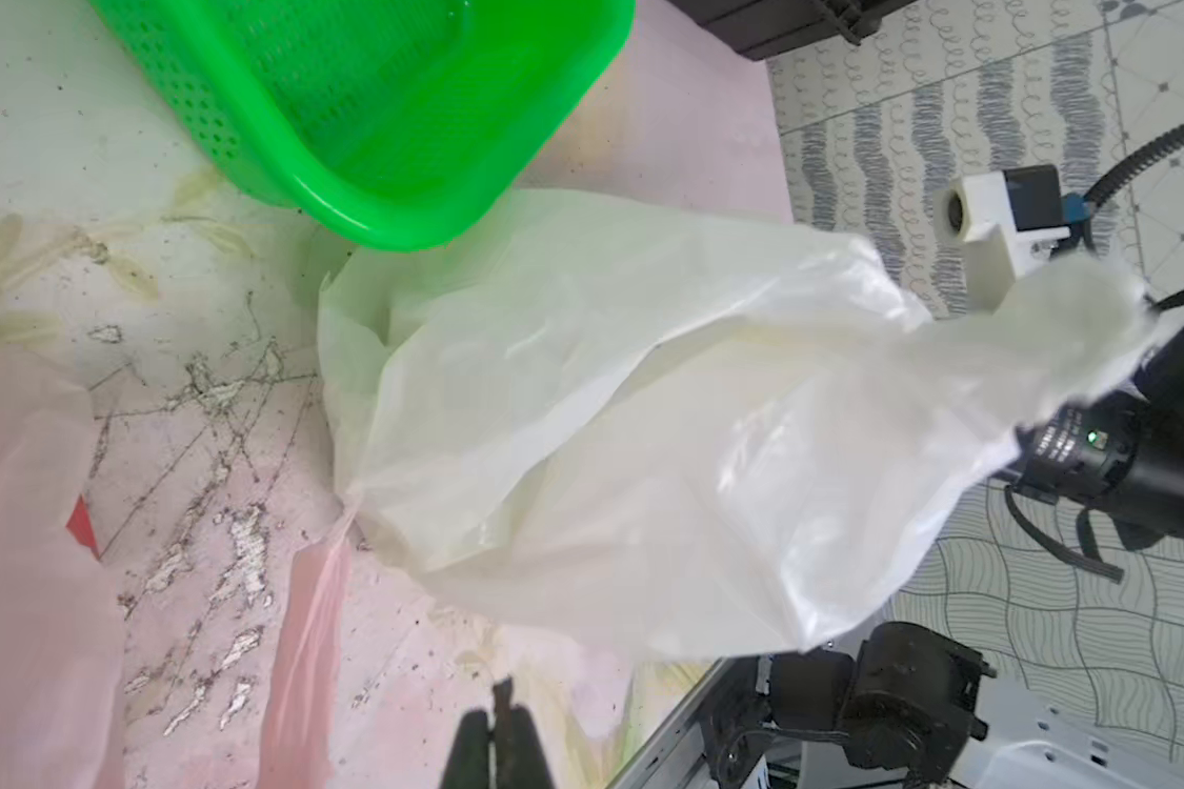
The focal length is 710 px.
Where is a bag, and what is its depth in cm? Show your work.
Position in the image: (669, 435)
Endpoints: (694, 658), (748, 221)
Apparent size = √((748 − 694)² + (658 − 221)²) = 440 px
True size ≈ 14.5 cm
Distance = focal length × true size ÷ apparent size = 710 × 14.5 ÷ 440 = 23.4 cm
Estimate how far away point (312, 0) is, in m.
0.342
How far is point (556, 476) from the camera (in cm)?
25.6
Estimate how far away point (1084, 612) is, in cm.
69.6
